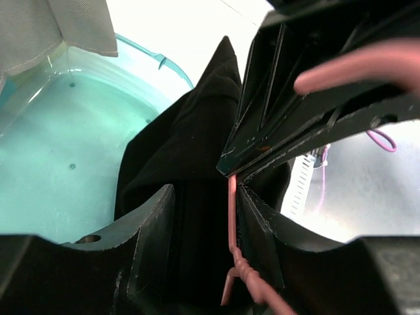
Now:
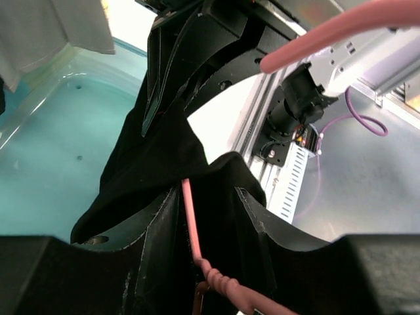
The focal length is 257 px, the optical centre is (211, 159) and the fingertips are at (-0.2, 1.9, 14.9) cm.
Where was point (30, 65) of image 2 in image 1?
[19, 66]
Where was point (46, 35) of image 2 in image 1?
[38, 33]
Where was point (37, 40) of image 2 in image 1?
[26, 38]
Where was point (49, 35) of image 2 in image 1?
[41, 33]
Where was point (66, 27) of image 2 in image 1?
[61, 24]
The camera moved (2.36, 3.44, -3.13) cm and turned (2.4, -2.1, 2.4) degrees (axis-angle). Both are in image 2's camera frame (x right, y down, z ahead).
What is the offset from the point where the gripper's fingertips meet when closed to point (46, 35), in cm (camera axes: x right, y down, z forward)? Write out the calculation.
In image 1: (38, 33)
Lens distortion: small
Without the rotation = (38, 33) rotated by (-2.4, 2.1, -2.4) degrees = (50, 56)
Parallax in y = 56 - 35 = 21 px
Pixels from centre = 56 - 159 = -103 px
Depth = (focal length * move down - pixels from centre * move ahead) / parallax = (257 * 3.44 - (-103) * (-3.13)) / 21 = (884.08 - 322.39) / 21 = 561.69 / 21 = 26.7 cm
Right of the camera ~ -17.3 cm
Down from the camera ~ -13.2 cm
From the fingertips = (right, down, depth) - fingertips = (-17.3, -13.2, 26.7) - (-0.2, 1.9, 14.9) = (-17.1, -15.1, 11.8) cm
Between the fingers? no
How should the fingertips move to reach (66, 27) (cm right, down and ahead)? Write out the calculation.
In image 1: (61, 24)
Lens distortion: small
Without the rotation = (61, 24) rotated by (-2.4, 2.1, -2.4) degrees = (71, 46)
Parallax in y = 46 - 27 = 19 px
Pixels from centre = 46 - 159 = -113 px
Depth = (focal length * move down - pixels from centre * move ahead) / parallax = (257 * 3.44 - (-113) * (-3.13)) / 19 = (884.08 - 353.69) / 19 = 530.39 / 19 = 27.9 cm
Right of the camera ~ -15.9 cm
Down from the camera ~ -14.6 cm
From the fingertips = (right, down, depth) - fingertips = (-15.9, -14.6, 27.9) - (-0.2, 1.9, 14.9) = (-15.7, -16.5, 13.0) cm
Between the fingers? no
